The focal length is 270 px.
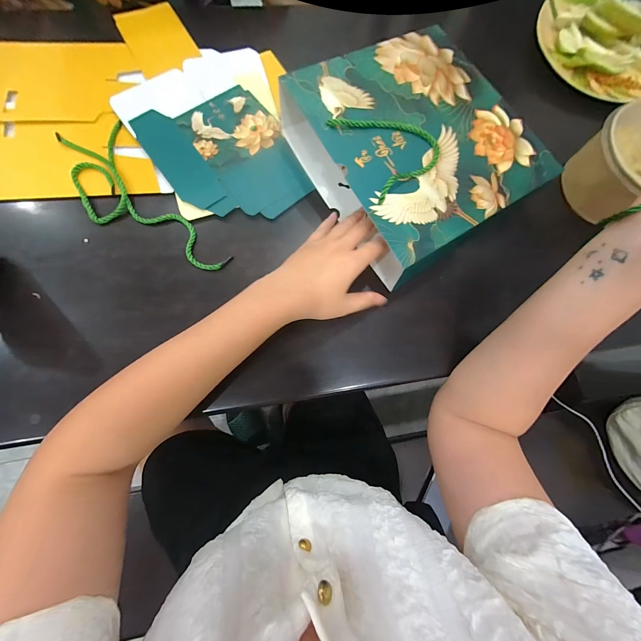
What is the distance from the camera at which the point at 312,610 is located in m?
0.177

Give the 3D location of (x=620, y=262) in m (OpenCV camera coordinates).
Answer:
(0.222, -0.043, 0.204)

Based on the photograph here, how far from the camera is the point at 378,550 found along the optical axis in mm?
217

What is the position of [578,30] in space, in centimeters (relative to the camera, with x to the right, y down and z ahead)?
(39.8, -44.6, 42.3)

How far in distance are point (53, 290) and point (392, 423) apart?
36.65 inches

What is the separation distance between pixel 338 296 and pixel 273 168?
0.208 meters

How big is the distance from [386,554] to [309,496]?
0.091 meters

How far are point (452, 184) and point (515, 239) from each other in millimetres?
153

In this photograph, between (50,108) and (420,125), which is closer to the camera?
(420,125)

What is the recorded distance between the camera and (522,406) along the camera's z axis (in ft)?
0.900

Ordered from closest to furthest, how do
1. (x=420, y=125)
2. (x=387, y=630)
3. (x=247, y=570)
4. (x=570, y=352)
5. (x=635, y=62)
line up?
(x=387, y=630) → (x=247, y=570) → (x=570, y=352) → (x=420, y=125) → (x=635, y=62)

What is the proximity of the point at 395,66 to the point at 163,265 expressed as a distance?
0.361 meters

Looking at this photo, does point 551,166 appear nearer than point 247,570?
No

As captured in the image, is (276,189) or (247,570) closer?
(247,570)

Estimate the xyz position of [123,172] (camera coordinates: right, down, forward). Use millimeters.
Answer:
(-244, -183, 341)

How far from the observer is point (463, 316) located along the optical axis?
34.2 centimetres

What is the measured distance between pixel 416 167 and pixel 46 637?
0.447m

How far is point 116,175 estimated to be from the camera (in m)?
0.338

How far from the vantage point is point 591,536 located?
0.859 m

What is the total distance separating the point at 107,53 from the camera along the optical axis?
36.0cm

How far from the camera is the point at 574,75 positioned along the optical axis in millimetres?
426

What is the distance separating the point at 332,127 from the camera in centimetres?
29.8

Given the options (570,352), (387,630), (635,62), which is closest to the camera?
(387,630)
